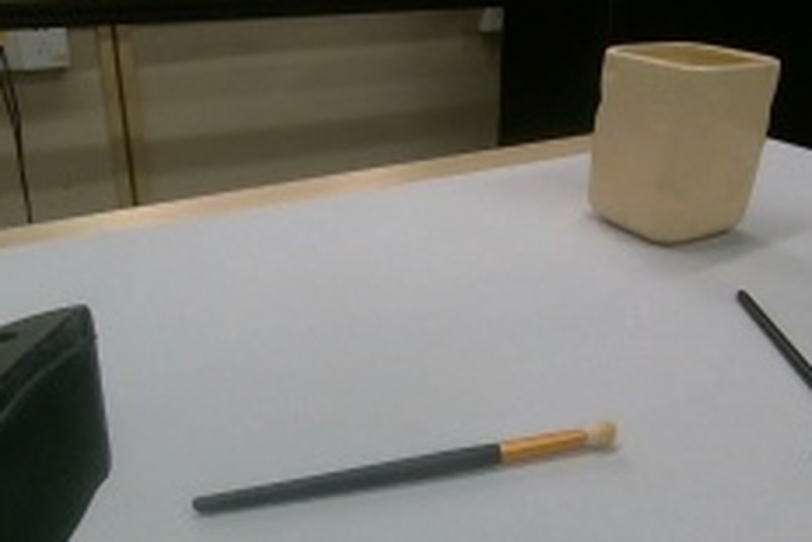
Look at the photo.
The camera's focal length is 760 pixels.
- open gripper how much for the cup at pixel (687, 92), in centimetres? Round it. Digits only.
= 10
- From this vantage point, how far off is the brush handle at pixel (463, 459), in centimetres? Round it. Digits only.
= 28
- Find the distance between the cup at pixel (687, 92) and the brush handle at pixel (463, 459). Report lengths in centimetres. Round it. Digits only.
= 27
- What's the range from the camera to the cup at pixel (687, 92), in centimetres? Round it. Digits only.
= 43
